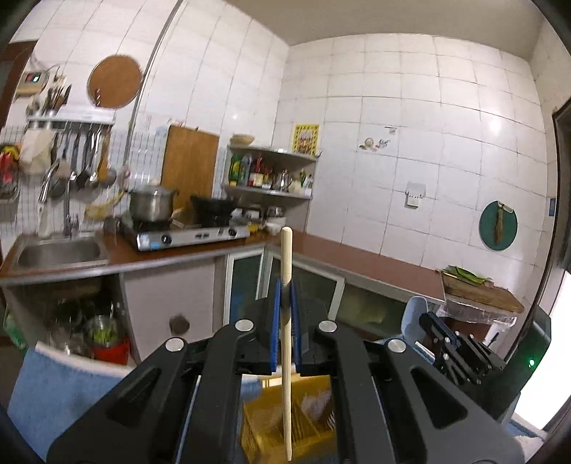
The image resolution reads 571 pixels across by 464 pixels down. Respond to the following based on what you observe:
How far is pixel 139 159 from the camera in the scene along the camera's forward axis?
111.7cm

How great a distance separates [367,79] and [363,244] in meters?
1.38

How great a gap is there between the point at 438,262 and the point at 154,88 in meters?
2.25

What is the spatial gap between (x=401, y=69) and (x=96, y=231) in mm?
2439

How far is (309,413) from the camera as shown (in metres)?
0.24

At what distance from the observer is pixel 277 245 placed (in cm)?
138.9

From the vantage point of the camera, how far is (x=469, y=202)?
3.735 ft

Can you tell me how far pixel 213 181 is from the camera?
1647 mm

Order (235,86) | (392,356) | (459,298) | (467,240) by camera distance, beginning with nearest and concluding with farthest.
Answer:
(392,356), (459,298), (467,240), (235,86)

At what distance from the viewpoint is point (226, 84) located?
1.46 meters

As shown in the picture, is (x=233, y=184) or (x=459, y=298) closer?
(x=459, y=298)

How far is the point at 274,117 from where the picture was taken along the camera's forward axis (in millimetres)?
2005

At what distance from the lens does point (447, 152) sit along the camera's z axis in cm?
119.2

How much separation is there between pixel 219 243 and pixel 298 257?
455mm

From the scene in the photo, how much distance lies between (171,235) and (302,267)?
0.74 meters

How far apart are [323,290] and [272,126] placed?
5.270ft

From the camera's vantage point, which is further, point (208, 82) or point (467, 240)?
point (208, 82)

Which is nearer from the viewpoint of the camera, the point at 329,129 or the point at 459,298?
the point at 459,298

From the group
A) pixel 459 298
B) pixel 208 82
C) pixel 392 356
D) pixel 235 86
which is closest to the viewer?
pixel 392 356

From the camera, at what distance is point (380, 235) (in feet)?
5.11

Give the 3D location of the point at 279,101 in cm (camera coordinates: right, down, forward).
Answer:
(-5.7, -130.7, 197.5)

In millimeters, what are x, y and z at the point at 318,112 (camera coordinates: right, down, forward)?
(291, -1050, 1754)

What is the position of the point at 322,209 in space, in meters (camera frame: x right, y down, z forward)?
(0.306, -0.185, 1.815)
